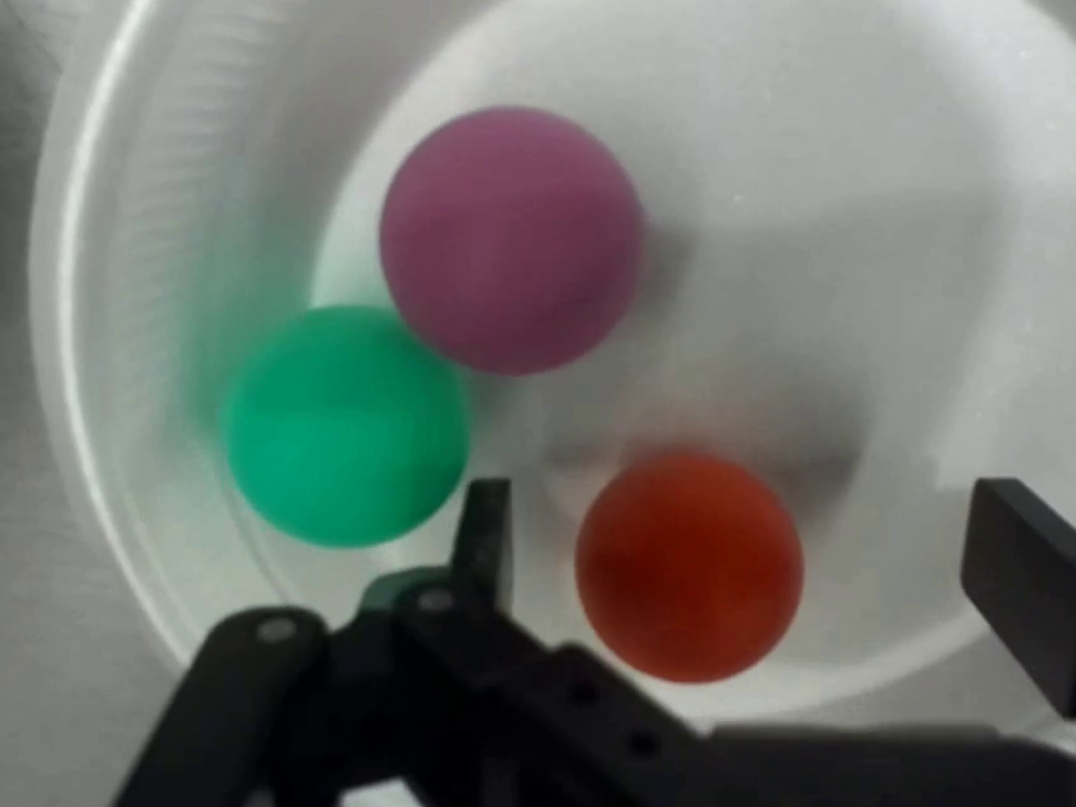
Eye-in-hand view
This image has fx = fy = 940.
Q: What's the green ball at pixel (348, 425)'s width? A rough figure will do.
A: 39 mm
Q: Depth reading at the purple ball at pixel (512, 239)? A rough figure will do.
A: 138 mm
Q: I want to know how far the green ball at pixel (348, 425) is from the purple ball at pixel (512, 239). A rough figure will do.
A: 39 mm
